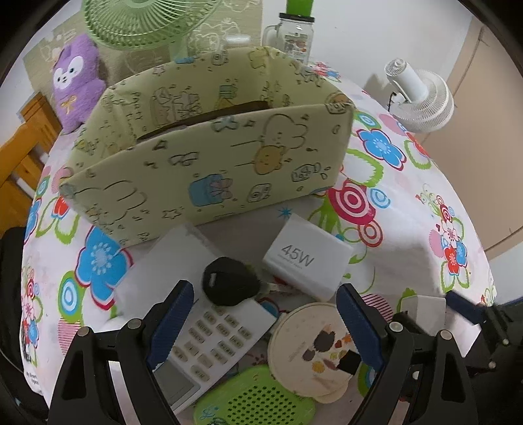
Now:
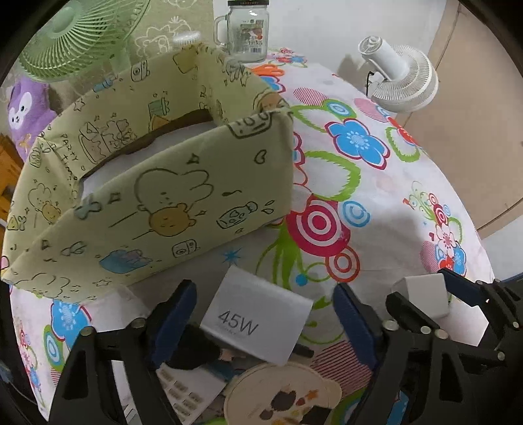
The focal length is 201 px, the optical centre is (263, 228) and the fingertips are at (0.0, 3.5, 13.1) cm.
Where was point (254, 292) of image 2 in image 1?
[312, 232]
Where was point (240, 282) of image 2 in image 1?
[300, 225]
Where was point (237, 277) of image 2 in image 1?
[297, 222]
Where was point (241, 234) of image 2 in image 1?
[297, 194]
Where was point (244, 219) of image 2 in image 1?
[308, 177]
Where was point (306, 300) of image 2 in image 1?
[349, 245]
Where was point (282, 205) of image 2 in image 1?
[333, 174]
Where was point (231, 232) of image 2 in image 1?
[294, 188]
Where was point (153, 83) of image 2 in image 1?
[228, 70]
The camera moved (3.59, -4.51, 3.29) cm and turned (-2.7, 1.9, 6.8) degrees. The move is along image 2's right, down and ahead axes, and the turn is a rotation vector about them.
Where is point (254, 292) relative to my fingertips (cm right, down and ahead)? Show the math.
Same point in image 1: (312, 232)
Lens distortion: small
Corrected for the turn = (312, 232) rotated by (2.7, -1.9, -6.8) degrees = (305, 217)
Disparity in y = 217 - 292 = -75 px
Pixels from centre = 217 - 228 = -11 px
Depth = (focal length * move down - pixels from centre * move ahead) / disparity = (201 * (-4.51) - (-11) * 3.29) / (-75) = (-906.51 - (-36.19)) / (-75) = -870.32 / (-75) = 11.6 cm
Right of the camera = (x - centre x) * depth / focal length = (254 - 263) * 11.6 / 201 = -0.5 cm
Down from the camera = (y - centre y) * depth / focal length = (292 - 228) * 11.6 / 201 = 3.7 cm
Offset = (right, down, depth) - fingertips = (-0.5, 3.7, 11.6) - (0.0, 3.5, 13.1) = (-0.5, 0.2, -1.5) cm
Between the fingers? yes
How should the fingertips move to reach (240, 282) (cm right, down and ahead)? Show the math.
Same point in image 1: (300, 225)
Lens distortion: small
Corrected for the turn = (300, 225) rotated by (2.7, -1.9, -6.8) degrees = (292, 212)
Disparity in y = 212 - 282 = -70 px
Pixels from centre = 212 - 228 = -16 px
Depth = (focal length * move down - pixels from centre * move ahead) / disparity = (201 * (-4.51) - (-16) * 3.29) / (-70) = (-906.51 - (-52.64)) / (-70) = -853.87 / (-70) = 12.2 cm
Right of the camera = (x - centre x) * depth / focal length = (240 - 263) * 12.2 / 201 = -1.4 cm
Down from the camera = (y - centre y) * depth / focal length = (282 - 228) * 12.2 / 201 = 3.3 cm
Offset = (right, down, depth) - fingertips = (-1.4, 3.3, 12.2) - (0.0, 3.5, 13.1) = (-1.4, -0.2, -0.9) cm
Between the fingers? yes
